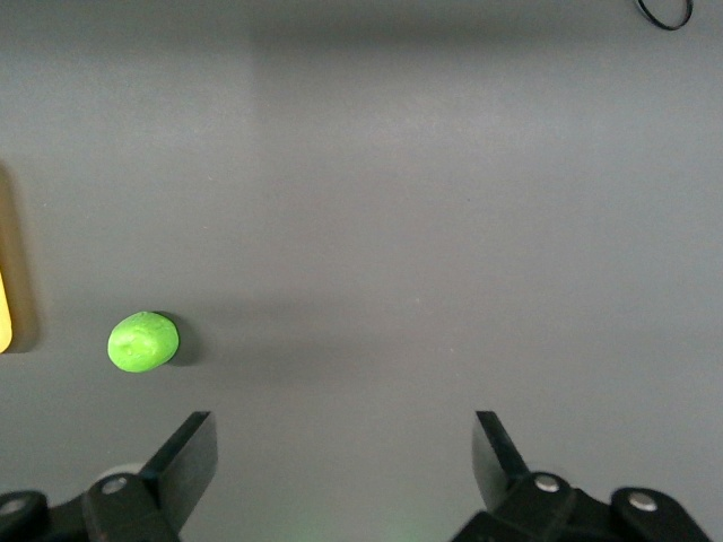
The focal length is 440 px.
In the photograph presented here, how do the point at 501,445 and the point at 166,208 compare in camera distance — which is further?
the point at 166,208

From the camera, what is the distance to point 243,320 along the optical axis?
1.948ft

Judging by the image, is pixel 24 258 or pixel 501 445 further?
pixel 24 258

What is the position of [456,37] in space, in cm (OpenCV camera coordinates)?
(11.2, -28.3, 52.3)

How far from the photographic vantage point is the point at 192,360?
606 mm

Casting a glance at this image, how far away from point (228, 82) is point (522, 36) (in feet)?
1.184

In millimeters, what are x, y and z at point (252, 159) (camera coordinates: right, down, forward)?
(-141, -143, 551)

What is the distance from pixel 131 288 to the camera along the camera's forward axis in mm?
584

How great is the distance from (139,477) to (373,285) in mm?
478

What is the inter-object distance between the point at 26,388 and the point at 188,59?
1.665 ft

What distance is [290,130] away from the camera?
544 mm

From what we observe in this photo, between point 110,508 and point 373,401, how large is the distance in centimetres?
54.3

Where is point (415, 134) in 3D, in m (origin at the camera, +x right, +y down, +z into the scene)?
(0.063, -0.172, 0.546)

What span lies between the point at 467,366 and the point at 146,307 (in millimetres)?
447

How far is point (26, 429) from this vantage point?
626 millimetres

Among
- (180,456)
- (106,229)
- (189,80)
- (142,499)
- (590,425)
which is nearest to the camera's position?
(142,499)

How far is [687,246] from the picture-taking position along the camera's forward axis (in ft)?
1.887

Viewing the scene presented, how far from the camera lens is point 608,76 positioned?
53.2 cm

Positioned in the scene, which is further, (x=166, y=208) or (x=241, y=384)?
(x=241, y=384)

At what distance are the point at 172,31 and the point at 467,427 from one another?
2.124 ft

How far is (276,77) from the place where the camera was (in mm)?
532

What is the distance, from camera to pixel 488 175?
55.6 centimetres

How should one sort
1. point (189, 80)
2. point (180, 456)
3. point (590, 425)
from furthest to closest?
point (590, 425)
point (189, 80)
point (180, 456)
